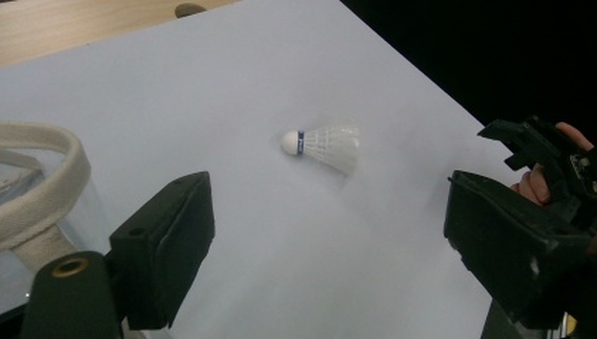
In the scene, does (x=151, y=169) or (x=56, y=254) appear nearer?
(x=56, y=254)

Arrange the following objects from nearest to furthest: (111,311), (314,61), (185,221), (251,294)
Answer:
(111,311) → (185,221) → (251,294) → (314,61)

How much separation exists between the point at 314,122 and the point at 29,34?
314mm

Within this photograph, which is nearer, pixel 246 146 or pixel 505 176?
pixel 246 146

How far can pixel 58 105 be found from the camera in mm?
273

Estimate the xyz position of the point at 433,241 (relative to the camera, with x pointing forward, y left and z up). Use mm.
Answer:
(354, -156, -84)

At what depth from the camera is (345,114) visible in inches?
15.90

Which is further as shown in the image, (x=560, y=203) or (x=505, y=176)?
(x=505, y=176)

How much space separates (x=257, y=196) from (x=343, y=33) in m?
0.330

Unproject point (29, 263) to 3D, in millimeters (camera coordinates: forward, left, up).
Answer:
(81, 71, -25)

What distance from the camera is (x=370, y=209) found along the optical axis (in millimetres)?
344

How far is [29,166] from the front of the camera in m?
0.233

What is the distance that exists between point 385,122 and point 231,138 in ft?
0.708

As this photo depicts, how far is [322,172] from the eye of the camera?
0.345m

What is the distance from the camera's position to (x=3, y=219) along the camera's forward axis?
0.076m

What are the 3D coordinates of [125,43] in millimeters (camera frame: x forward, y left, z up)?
(329, 186, 136)

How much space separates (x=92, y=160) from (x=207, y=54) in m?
0.179

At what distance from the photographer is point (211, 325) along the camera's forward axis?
9.31 inches

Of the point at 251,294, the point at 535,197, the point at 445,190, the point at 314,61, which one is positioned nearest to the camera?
the point at 251,294

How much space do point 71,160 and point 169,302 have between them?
0.059 meters

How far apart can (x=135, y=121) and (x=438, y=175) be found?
0.367 m

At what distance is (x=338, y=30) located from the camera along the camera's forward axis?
49.1 cm

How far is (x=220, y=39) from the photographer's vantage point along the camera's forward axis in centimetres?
38.6
